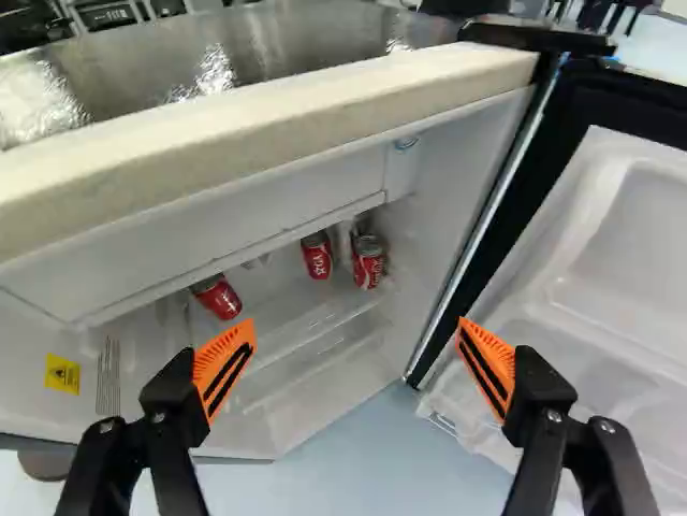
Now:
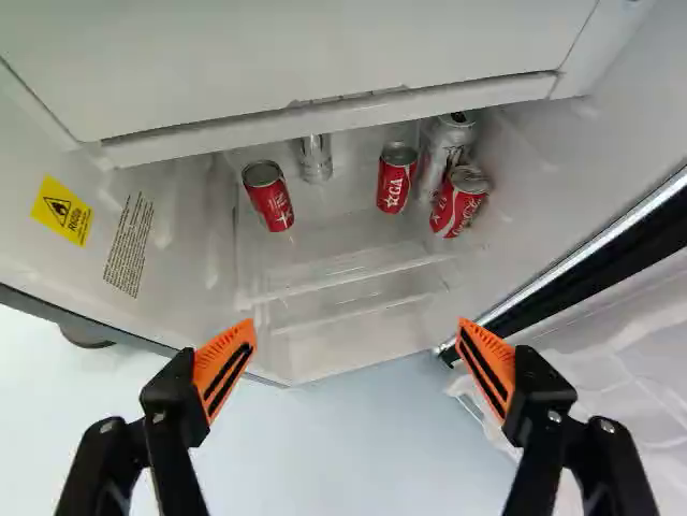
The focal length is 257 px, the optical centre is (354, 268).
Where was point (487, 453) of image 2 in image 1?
[468, 460]
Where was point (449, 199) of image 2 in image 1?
[359, 263]
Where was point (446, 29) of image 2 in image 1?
[298, 200]
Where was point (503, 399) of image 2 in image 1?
on the gripper
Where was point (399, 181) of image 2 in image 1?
[320, 256]
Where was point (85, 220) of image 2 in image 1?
[77, 374]
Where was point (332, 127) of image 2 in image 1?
[247, 258]
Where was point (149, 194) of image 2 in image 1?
[114, 334]
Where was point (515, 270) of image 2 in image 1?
[422, 302]
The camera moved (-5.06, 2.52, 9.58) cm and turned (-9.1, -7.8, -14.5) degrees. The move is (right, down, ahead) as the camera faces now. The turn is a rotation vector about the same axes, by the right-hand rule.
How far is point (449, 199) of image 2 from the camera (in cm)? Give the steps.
Same point in image 1: (359, 263)
Lens distortion: small
With the camera's turn undone = (359, 263) rotated by (9.1, 7.8, 14.5) degrees = (401, 228)
Parallax in x = 401 - 449 = -48 px
Pixels from centre = 401 - 354 = 47 px
Depth = (focal length · move right - pixels from centre · move ahead) / parallax = (257 · (-5.06) - 47 · 9.58) / (-48) = (-1300.42 - 450.26) / (-48) = -1750.68 / (-48) = 36.5 cm
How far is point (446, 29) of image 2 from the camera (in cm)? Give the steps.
Same point in image 1: (298, 200)
Lens distortion: small
With the camera's turn undone = (298, 200) rotated by (9.1, 7.8, 14.5) degrees = (356, 148)
Parallax in y = 148 - 29 = 119 px
Pixels from centre = 148 - 268 = -120 px
Depth = (focal length · move down - pixels from centre · move ahead) / parallax = (257 · 2.52 - (-120) · 9.58) / 119 = (647.64 - (-1149.6)) / 119 = 1797.24 / 119 = 15.1 cm
